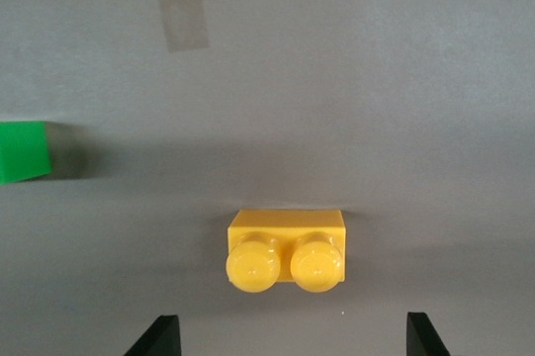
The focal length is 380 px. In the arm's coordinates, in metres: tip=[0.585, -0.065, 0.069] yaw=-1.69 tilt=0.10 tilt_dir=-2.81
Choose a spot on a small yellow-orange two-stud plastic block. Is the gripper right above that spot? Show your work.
Small yellow-orange two-stud plastic block: pixel (275, 245)
Where the gripper would land: (296, 290)
Gap right in the image ≈ -0.011 m
Gap up in the image ≈ 0.021 m
Image right, in the arm's axes = (cos(yaw), sin(yaw)) = (cos(-1.69), sin(-1.69)) = (-0.119, -0.993)
Image up, in the arm's axes = (-sin(yaw), cos(yaw)) = (0.993, -0.119)
Move = gap right × image right + gap up × image up = -0.011 × (-0.119, -0.993) + 0.021 × (0.993, -0.119) = (0.022, 0.008) m
New position = tip + move = (0.585, -0.065) + (0.022, 0.008) = (0.607, -0.057) m
Distance to move = √(0.022² + 0.008²) = 0.023 m
Lined up (within 0.02 m)? 0.023 ≥ 0.02, so no
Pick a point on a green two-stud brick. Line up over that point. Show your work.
Green two-stud brick: pixel (25, 157)
Where the gripper would land: (296, 290)
Gap right in the image ≈ -0.144 m
Gap up in the image ≈ 0.067 m
Image right, in the arm's axes = (cos(yaw), sin(yaw)) = (cos(-1.69), sin(-1.69)) = (-0.119, -0.993)
Image up, in the arm's axes = (-sin(yaw), cos(yaw)) = (0.993, -0.119)
Move = gap right × image right + gap up × image up = -0.144 × (-0.119, -0.993) + 0.067 × (0.993, -0.119) = (0.084, 0.135) m
New position = tip + move = (0.585, -0.065) + (0.084, 0.135) = (0.669, 0.070) m
Distance to move = √(0.084² + 0.135²) = 0.159 m
Lined up before moving (within 0.02 m)? 0.159 ≥ 0.02, so no
